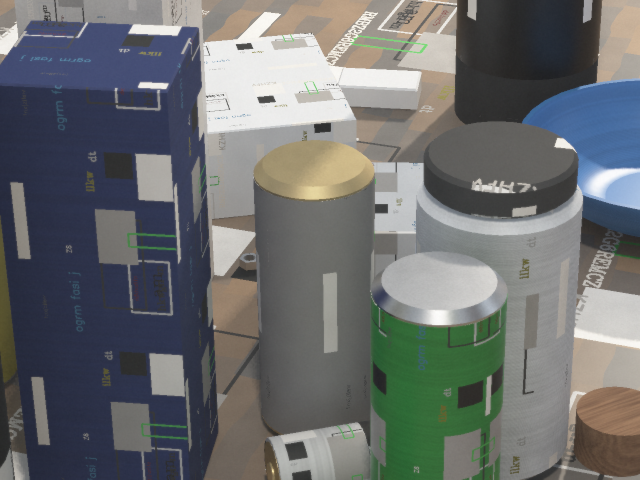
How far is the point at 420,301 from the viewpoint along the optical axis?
699 mm

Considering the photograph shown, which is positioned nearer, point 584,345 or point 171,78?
point 171,78

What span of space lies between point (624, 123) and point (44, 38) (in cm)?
45.5

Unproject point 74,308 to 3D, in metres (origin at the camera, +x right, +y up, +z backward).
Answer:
(-0.101, -0.028, -0.756)

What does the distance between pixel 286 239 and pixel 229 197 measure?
9.56 inches

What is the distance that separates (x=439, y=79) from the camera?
1200 mm

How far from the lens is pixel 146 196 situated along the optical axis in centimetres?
72.5

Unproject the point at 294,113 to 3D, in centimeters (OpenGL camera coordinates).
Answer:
(-1.4, 7.1, -103.0)

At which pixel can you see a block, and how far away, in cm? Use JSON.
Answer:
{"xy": [381, 88], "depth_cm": 115.5}

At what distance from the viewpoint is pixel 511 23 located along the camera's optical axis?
3.562ft

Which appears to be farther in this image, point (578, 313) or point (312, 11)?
point (312, 11)

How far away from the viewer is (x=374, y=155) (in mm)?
1105

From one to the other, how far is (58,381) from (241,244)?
0.25 metres

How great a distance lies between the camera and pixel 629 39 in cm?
125.4

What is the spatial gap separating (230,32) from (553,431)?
0.54 metres

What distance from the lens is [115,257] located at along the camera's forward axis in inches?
29.17

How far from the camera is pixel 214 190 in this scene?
1028 mm

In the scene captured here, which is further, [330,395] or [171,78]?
[330,395]
